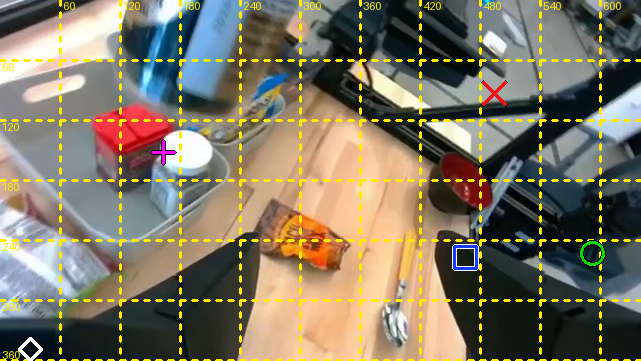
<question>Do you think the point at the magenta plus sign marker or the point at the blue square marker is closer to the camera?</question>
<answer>the point at the blue square marker</answer>
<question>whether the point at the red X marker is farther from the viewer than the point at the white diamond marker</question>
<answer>yes</answer>
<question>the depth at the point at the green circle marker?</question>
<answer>approx. 702 millimetres</answer>
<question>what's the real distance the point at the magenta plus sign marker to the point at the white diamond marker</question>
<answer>approx. 295 millimetres</answer>
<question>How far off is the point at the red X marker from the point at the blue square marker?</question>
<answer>approx. 3235 millimetres</answer>
